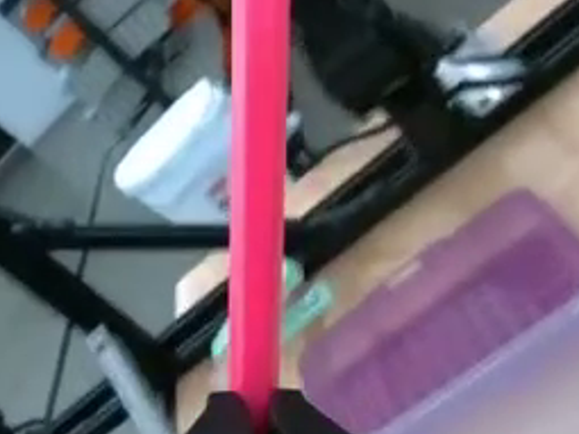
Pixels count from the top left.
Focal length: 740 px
depth reading for the pencil at column 257, row 223: 0.100 m
the spot at column 101, row 80 z-depth: 2.619 m
sensor-to-spot at column 273, row 98 distance: 0.099 m
extra camera distance the spot at column 12, row 178 compared to the spot at column 443, row 196: 4.469 m
the spot at column 575, row 151 z-depth: 0.589 m
Distance (the spot at column 101, row 80, the pencil at column 257, row 223): 2.652 m
the spot at column 96, row 157 depth value: 4.474 m
the spot at column 12, row 178 to the spot at column 575, row 151 dist: 5.057 m
